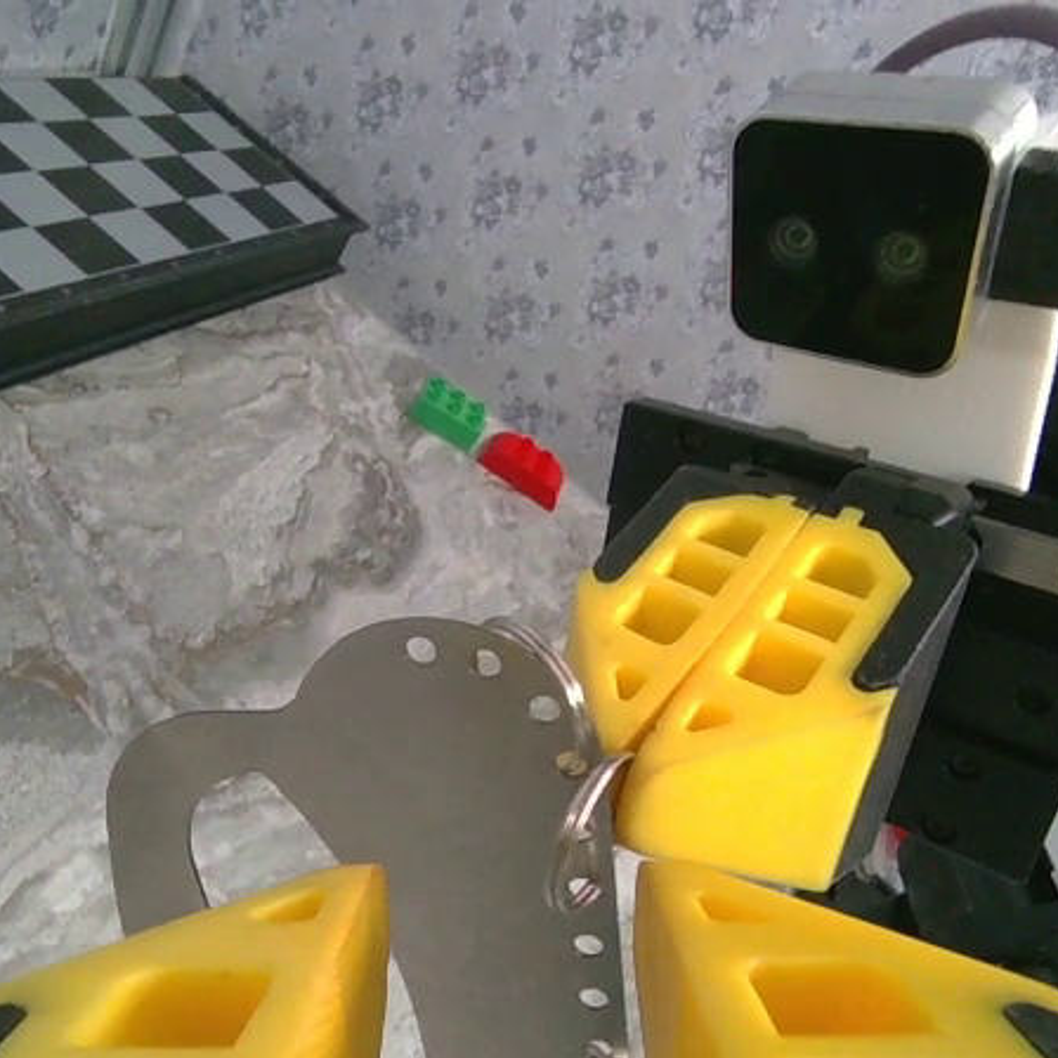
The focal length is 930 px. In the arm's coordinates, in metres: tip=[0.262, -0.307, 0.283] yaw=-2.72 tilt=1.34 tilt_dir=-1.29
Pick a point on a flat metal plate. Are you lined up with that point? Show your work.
Flat metal plate: pixel (438, 804)
Spot straight below the gripper: below the picture
Error right in the picture ≈ 0.002 m
Error up in the picture ≈ 0.028 m
Picture right, in the arm's axes = (cos(yaw), sin(yaw)) = (cos(-2.72), sin(-2.72)) = (-0.912, -0.409)
Picture up, in the arm's axes = (-sin(yaw), cos(yaw)) = (0.409, -0.912)
Move = error right · picture right + error up · picture up = 0.002 · (-0.912, -0.409) + 0.028 · (0.409, -0.912) = (0.010, -0.026) m
New position = tip + move = (0.262, -0.307) + (0.010, -0.026) = (0.272, -0.333) m
Length of the move = √(0.010² + (-0.026)²) = 0.028 m
Lined up (within 0.02 m)? 0.028 ≥ 0.02, so no
